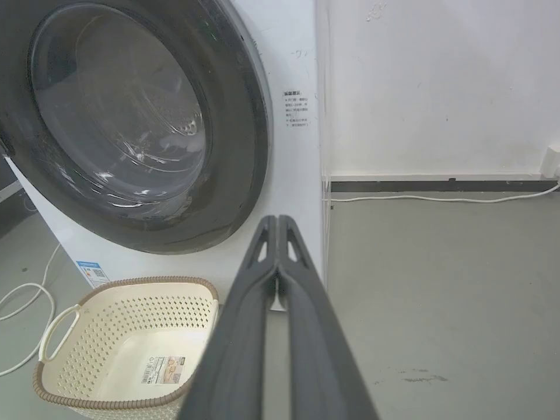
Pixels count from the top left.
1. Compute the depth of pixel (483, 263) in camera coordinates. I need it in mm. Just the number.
724
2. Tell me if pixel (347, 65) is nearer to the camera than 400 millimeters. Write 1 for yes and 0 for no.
0
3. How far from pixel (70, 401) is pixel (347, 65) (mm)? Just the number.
961
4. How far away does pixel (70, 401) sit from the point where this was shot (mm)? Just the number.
409
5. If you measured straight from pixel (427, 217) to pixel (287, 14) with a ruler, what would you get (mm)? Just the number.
768
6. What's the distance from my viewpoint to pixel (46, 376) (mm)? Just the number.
452
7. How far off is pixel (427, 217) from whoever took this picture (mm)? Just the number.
891
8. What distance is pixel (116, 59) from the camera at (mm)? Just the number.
406
